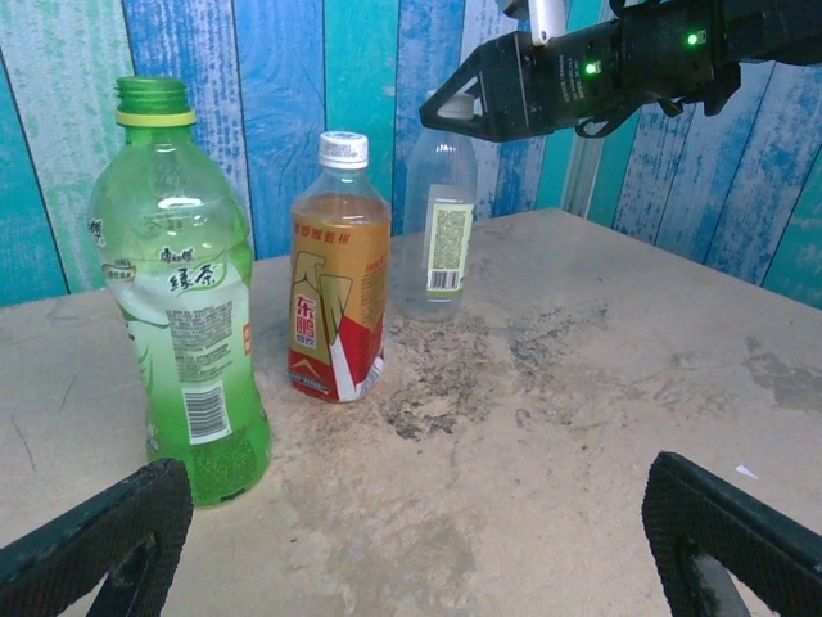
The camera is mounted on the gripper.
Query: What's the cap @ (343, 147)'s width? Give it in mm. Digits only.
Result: 29
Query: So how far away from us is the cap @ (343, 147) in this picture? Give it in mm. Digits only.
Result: 297
